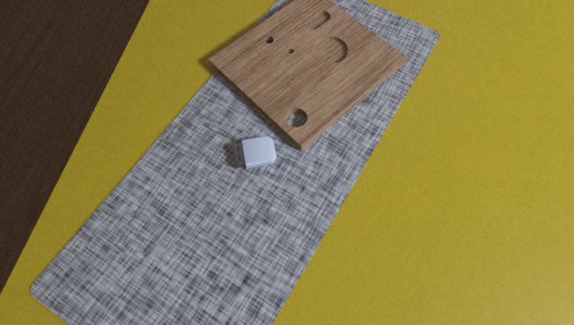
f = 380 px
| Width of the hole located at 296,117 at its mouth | 2.5 centimeters |
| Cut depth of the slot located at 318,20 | 0.5 centimeters |
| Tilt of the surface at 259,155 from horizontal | 0 degrees |
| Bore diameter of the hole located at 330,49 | 4.3 centimeters |
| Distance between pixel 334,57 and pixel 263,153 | 16.0 centimeters |
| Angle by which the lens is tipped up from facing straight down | 25 degrees |
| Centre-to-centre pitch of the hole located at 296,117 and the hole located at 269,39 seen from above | 12.1 centimeters |
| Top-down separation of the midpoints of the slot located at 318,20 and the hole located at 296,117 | 15.3 centimeters |
